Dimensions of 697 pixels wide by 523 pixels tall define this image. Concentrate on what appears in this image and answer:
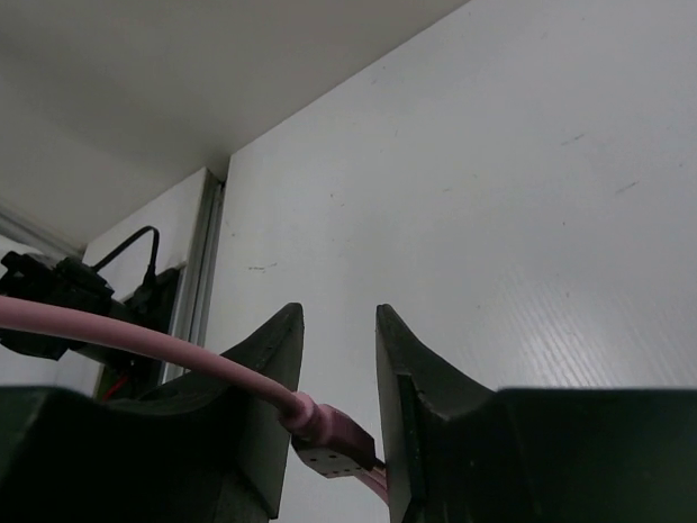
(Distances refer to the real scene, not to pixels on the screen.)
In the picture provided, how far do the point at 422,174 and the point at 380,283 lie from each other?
0.378 feet

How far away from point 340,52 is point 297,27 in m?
0.061

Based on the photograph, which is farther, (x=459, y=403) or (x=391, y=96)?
(x=391, y=96)

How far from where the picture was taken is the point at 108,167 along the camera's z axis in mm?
652

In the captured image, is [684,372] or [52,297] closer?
[684,372]

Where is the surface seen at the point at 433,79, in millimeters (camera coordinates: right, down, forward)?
(93, -200, 479)

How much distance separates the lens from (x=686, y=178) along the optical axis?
0.878 ft

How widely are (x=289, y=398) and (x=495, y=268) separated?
0.807 ft

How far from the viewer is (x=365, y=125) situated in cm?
50.0

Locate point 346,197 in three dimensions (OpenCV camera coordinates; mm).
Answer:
(-2, -65, 446)

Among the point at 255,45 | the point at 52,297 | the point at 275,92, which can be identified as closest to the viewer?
the point at 52,297

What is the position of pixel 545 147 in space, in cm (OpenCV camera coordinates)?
(15.5, -8.9, 34.1)

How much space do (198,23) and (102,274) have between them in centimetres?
37.9

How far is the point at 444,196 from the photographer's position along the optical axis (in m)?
0.373

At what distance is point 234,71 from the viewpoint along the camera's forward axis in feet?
1.869

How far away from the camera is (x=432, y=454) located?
0.162 feet

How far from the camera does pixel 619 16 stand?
14.88 inches

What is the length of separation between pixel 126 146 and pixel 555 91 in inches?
22.10

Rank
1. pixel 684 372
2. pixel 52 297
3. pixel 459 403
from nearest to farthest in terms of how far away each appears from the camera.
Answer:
pixel 459 403 → pixel 684 372 → pixel 52 297

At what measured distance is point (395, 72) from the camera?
20.88 inches

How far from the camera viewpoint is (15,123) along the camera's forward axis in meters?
0.587

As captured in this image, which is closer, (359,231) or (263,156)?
(359,231)

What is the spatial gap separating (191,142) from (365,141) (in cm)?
29.2
